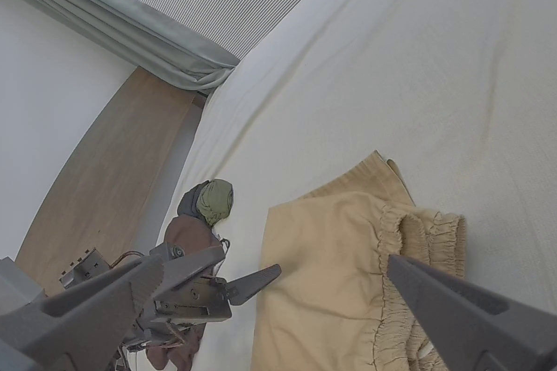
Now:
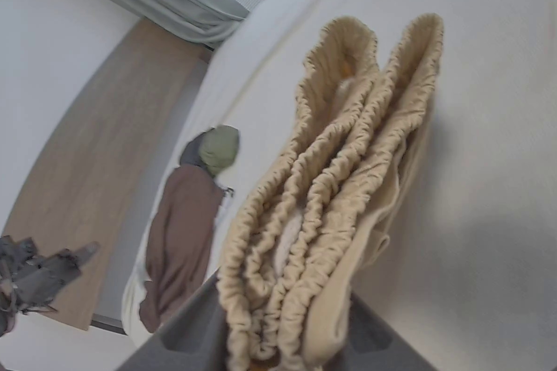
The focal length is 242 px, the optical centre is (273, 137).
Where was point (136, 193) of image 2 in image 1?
[136, 238]
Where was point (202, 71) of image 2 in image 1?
[195, 119]
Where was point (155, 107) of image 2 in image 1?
[152, 154]
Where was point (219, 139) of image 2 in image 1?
[215, 193]
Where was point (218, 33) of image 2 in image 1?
[210, 81]
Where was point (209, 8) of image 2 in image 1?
[200, 58]
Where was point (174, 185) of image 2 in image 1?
[174, 234]
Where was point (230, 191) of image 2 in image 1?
[226, 242]
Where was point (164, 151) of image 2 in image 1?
[162, 197]
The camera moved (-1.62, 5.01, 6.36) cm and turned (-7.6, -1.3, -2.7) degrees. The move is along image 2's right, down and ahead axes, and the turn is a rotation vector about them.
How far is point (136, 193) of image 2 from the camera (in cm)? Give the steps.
Same point in image 1: (136, 238)
Lens distortion: too large to triangulate
Depth ≈ 86.5 cm
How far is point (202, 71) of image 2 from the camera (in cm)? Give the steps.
Same point in image 1: (195, 119)
Lens distortion: small
Corrected for the turn = (195, 119) rotated by (7.6, 1.3, 2.7) degrees = (201, 83)
Shift in y = 83 − 71 = 12 px
Pixels from centre = 83 − 137 = -54 px
Depth = (focal length × move down − pixels from centre × move ahead) ÷ shift = (242 × 5.01 − (-54) × 6.36) ÷ 12 = (1212.42 − (-343.44)) ÷ 12 = 1555.86 ÷ 12 = 129.7 cm
